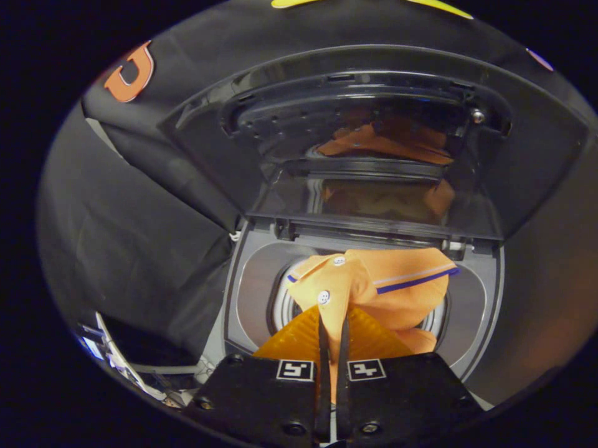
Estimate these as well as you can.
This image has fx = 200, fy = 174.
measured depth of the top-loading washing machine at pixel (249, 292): 296 mm
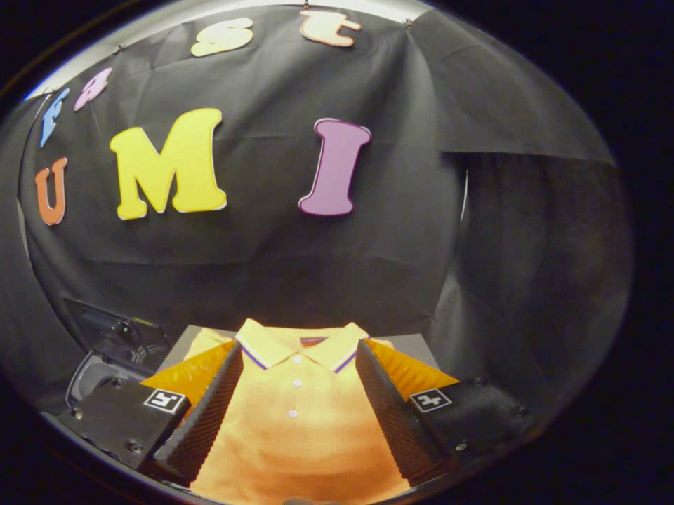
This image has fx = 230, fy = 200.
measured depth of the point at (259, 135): 443 mm
